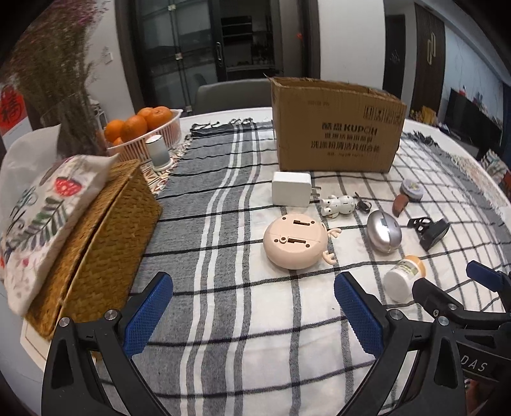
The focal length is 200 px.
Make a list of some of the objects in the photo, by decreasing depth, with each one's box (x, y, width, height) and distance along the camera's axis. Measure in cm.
orange fruit: [104, 119, 20, 24]; 41.6 cm
orange fruit: [137, 107, 16, 11]; 41.0 cm
orange fruit: [146, 106, 27, 25]; 39.3 cm
white plastic basket: [108, 109, 75, 54]; 39.0 cm
orange fruit: [120, 115, 28, 28]; 36.2 cm
cardboard box: [271, 77, 135, 95]; 26.8 cm
small round container: [400, 179, 24, 23]; 26.1 cm
white power adapter: [272, 172, 41, 35]; 26.1 cm
white panda figurine: [319, 195, 37, 23]; 25.2 cm
silver computer mouse: [367, 210, 35, 43]; 20.0 cm
pink round plastic device: [263, 213, 65, 56]; 20.0 cm
small round container: [383, 255, 43, 48]; 15.5 cm

